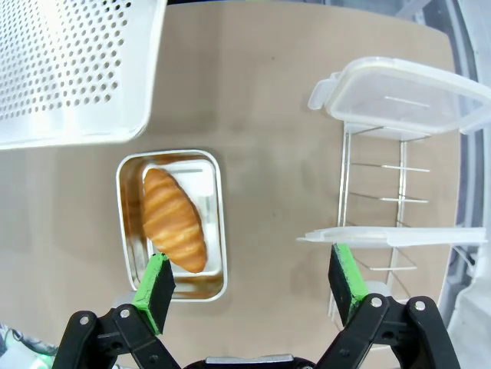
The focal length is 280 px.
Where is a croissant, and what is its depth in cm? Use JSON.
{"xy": [171, 218], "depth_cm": 32.7}
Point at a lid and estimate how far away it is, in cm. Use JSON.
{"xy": [387, 92], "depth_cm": 24.3}
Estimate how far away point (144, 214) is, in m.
0.335
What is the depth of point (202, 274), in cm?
37.4
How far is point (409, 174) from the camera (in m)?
0.356
